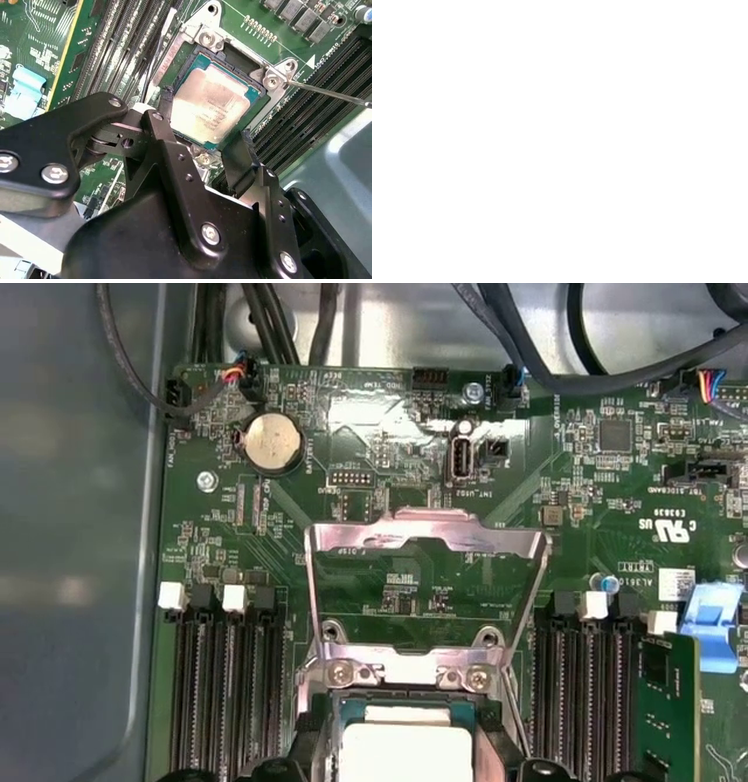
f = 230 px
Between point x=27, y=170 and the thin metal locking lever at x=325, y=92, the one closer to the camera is point x=27, y=170.
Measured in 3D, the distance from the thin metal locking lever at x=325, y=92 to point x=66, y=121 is 4 in.
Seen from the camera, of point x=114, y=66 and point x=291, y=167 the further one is point x=291, y=167.
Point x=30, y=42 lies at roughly 5 in from the camera.
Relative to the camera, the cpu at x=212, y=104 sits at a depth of 6 in.
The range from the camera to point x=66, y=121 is 3 in.
